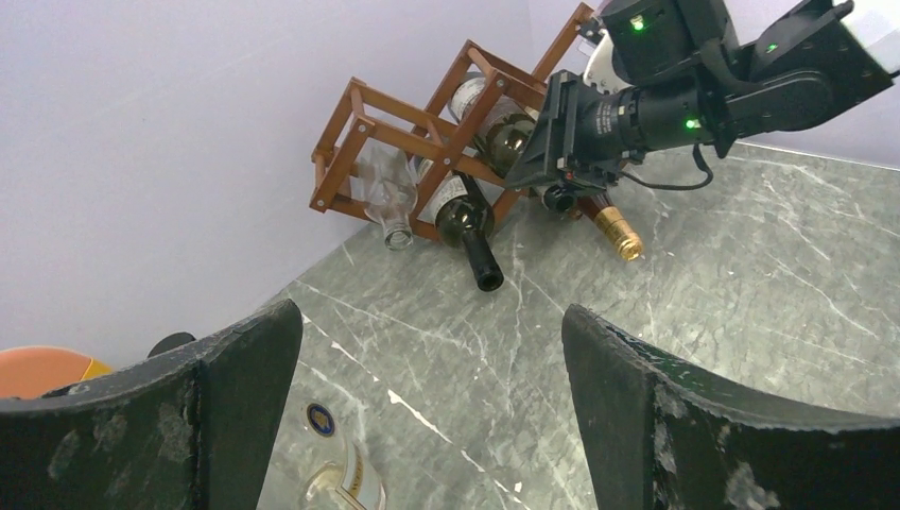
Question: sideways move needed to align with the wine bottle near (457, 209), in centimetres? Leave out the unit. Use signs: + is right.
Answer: +1.4

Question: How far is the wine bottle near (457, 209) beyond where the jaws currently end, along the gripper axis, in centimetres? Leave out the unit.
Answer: 31.3

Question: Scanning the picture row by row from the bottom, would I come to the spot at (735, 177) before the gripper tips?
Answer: nope

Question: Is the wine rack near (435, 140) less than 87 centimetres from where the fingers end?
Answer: yep

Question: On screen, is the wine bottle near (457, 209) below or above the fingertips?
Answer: above

